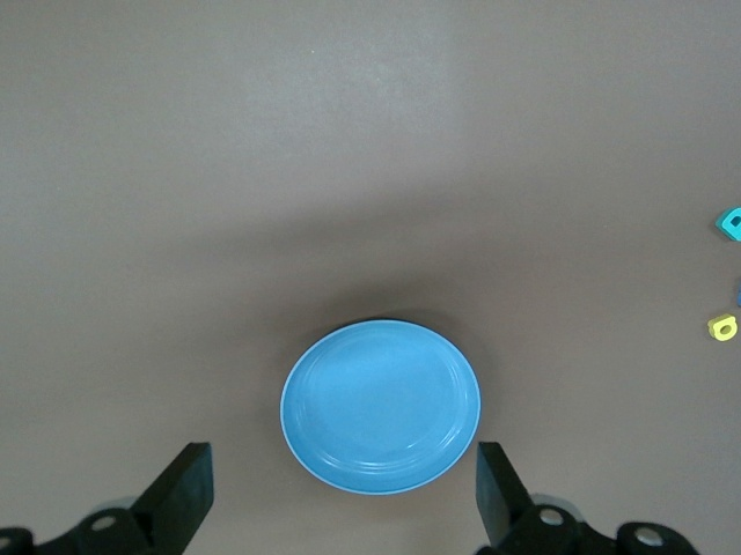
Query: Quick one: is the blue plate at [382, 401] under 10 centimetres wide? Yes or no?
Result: No
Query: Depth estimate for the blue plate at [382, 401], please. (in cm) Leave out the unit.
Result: 46
